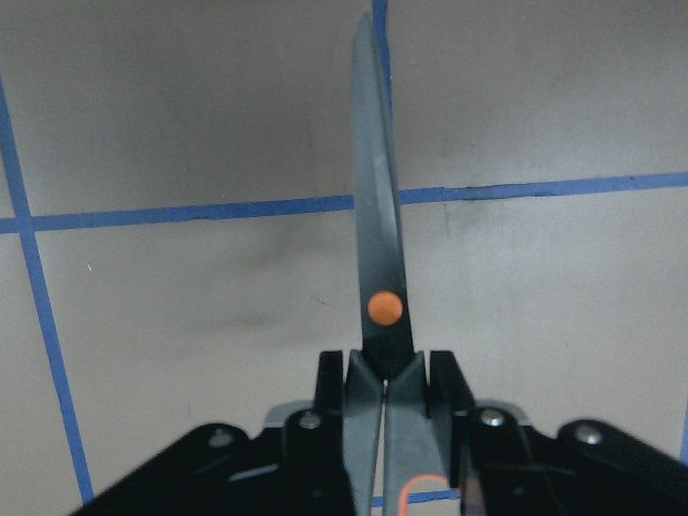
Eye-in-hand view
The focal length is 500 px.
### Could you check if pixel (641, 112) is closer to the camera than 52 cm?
yes

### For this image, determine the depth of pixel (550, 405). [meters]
0.387 m

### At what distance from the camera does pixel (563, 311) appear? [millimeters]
368 mm

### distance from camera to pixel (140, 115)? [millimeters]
314 mm

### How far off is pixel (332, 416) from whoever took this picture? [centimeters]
11.7 cm

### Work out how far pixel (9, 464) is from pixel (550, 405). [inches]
16.0 in

